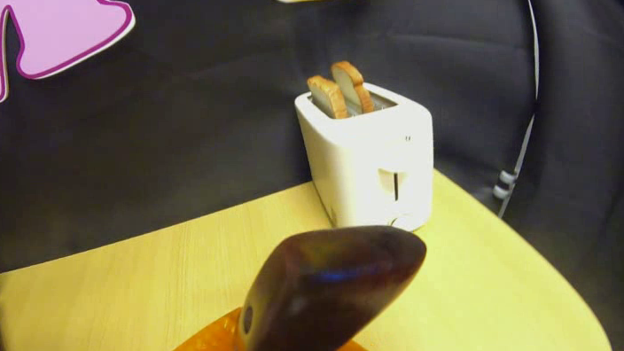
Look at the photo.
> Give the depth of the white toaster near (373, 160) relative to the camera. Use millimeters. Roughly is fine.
272
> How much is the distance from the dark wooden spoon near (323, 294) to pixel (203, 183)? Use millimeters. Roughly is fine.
404
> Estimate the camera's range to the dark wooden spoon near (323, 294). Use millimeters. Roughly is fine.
51
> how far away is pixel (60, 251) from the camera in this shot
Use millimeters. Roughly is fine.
367
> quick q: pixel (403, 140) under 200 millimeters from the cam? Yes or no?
no
